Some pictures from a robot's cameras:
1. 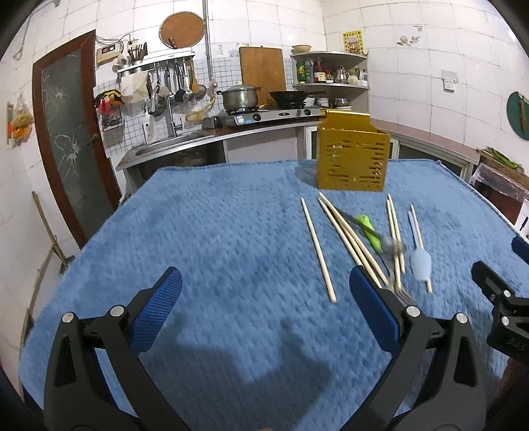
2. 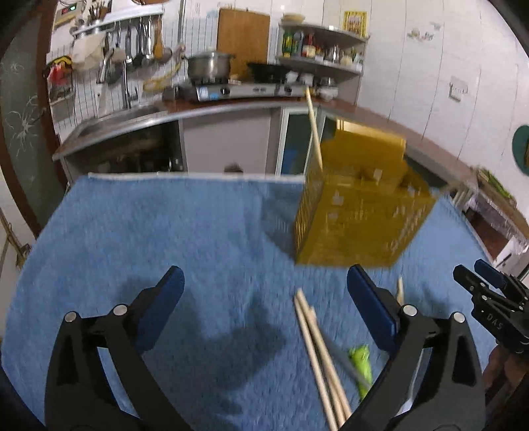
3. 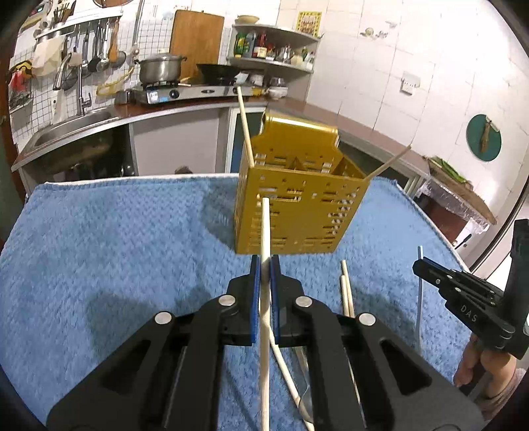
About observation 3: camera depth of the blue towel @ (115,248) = 224mm
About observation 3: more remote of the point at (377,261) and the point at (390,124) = the point at (390,124)
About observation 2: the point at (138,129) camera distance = 763mm
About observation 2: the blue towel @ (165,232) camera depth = 269mm
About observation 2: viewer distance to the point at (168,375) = 132mm
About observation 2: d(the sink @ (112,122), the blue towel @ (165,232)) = 853mm
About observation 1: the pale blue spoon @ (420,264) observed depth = 209mm
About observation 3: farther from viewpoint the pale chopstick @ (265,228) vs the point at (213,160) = the point at (213,160)
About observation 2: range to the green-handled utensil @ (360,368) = 144mm
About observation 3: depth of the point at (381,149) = 898mm
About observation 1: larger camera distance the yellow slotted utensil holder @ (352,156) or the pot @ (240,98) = the pot
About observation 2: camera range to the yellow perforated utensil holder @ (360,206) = 186mm
